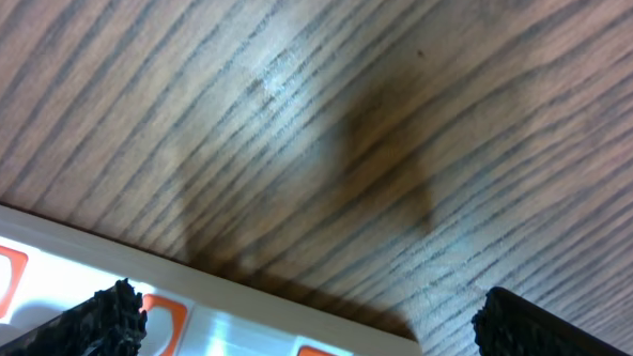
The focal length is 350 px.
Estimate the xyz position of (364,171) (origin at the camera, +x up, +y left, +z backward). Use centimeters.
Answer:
(0.2, -1.6, -11.6)

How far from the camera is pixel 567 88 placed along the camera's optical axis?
10.6 cm

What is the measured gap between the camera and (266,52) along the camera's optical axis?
0.109 meters

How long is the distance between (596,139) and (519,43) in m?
0.040

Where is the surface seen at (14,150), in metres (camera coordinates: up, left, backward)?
(0.010, 0.107, -0.122)

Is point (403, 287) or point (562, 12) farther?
point (403, 287)

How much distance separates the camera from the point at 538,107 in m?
0.108

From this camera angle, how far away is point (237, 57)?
110 millimetres

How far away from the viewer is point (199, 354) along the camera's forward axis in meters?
0.110

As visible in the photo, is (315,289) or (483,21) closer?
(483,21)

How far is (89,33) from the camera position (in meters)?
0.111

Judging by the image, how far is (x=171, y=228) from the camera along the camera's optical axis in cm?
12.6

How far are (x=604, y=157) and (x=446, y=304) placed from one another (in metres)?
0.071

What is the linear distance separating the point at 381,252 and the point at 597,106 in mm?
82

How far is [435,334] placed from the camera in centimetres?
12.9

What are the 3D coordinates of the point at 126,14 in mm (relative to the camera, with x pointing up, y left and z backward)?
(52, 60, -109)

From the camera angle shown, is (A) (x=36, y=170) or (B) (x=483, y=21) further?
(A) (x=36, y=170)

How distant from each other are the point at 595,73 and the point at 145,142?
14.5 cm

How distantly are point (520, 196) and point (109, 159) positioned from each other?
0.141m

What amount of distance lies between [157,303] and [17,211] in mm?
67

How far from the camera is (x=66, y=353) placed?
67 millimetres
